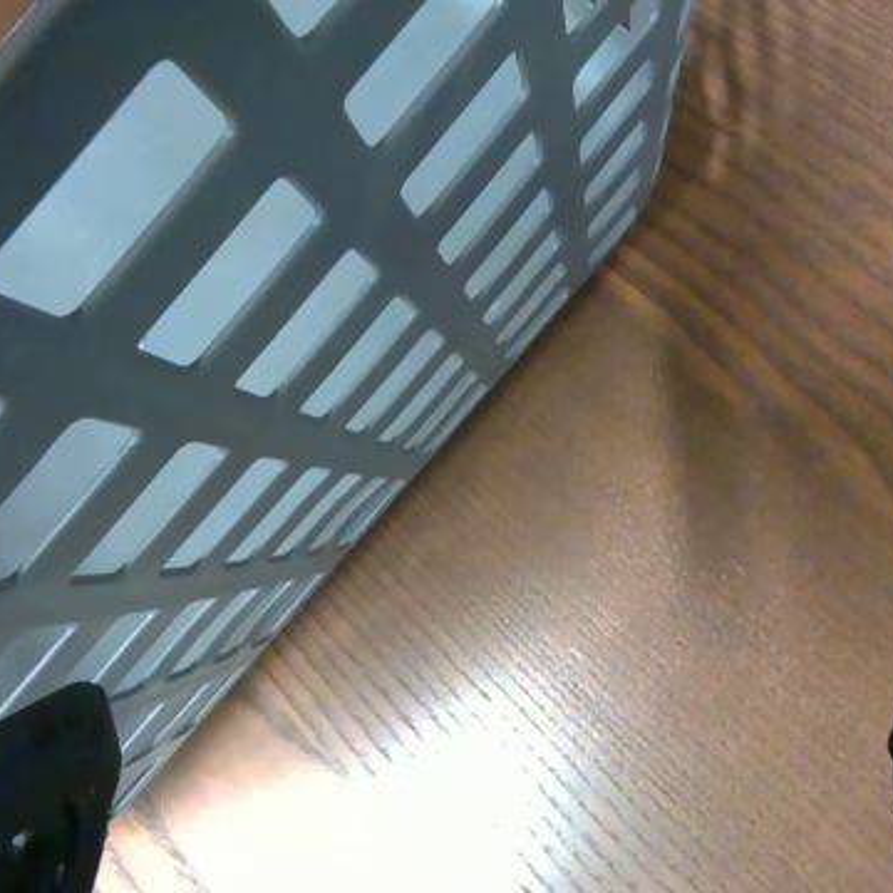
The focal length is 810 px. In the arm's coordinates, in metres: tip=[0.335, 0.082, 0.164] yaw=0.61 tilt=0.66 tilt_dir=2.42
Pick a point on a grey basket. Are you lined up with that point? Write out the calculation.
Grey basket: pixel (179, 261)
Spot straight below the gripper: (587, 647)
Gap right in the picture ≈ -0.028 m
Gap up in the picture ≈ 0.050 m
Picture right, in the arm's axes = (cos(yaw), sin(yaw)) = (cos(0.61), sin(0.61)) = (0.820, 0.573)
Picture up, in the arm's axes = (-sin(yaw), cos(yaw)) = (-0.573, 0.820)
Move = gap right · picture right + gap up · picture up = -0.028 · (0.820, 0.573) + 0.050 · (-0.573, 0.820) = (-0.052, 0.025) m
New position = tip + move = (0.335, 0.082) + (-0.052, 0.025) = (0.283, 0.107) m
Distance to move = √((-0.052)² + 0.025²) = 0.058 m
Lined up (within 0.02 m)? 0.058 ≥ 0.02, so no
